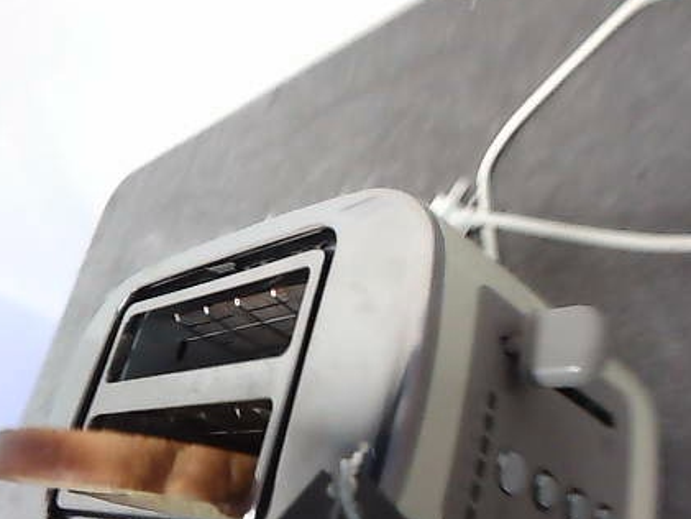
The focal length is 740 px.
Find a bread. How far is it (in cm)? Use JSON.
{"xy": [99, 462], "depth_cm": 26.2}
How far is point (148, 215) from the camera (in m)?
0.945
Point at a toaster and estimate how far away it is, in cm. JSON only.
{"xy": [343, 326], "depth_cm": 24.4}
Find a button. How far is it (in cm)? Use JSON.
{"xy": [511, 462], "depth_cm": 24.3}
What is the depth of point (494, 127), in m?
0.526
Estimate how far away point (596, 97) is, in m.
0.468
